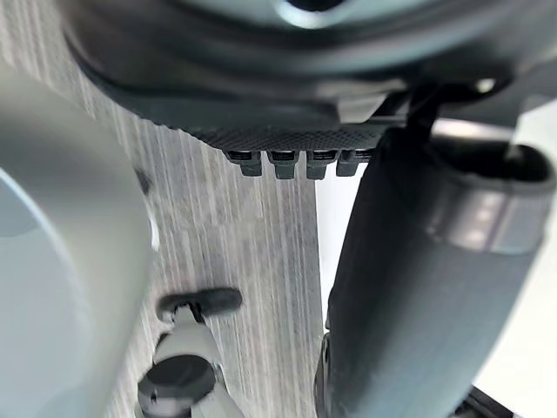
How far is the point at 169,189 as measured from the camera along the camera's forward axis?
1.941 ft

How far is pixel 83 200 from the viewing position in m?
0.143

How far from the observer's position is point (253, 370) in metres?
0.752

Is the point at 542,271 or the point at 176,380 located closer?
the point at 542,271

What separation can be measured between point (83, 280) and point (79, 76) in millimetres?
567

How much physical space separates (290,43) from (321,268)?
668 mm

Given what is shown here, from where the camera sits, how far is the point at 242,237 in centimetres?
67.4

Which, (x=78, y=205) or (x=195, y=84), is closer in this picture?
(x=195, y=84)

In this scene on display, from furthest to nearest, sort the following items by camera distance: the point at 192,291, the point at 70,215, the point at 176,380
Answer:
the point at 192,291 → the point at 176,380 → the point at 70,215

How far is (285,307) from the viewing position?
29.91 inches

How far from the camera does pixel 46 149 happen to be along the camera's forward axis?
142 mm

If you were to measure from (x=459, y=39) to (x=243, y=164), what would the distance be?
0.311 feet

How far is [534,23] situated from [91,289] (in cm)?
20.1

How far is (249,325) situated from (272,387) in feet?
0.756

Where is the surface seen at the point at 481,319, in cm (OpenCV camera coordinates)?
(3.5, 1.8, 4.8)

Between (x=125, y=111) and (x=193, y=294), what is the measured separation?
433mm

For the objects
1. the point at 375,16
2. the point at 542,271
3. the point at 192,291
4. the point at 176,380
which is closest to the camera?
the point at 375,16

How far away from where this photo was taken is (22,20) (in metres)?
0.458

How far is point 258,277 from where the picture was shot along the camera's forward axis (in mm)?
711

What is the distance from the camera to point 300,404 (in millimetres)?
841

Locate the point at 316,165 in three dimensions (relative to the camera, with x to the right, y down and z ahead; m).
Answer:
(0.012, -0.026, 0.120)

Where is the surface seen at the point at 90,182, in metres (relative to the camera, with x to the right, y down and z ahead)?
(-0.120, -0.023, 0.157)

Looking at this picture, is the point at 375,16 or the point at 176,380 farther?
the point at 176,380
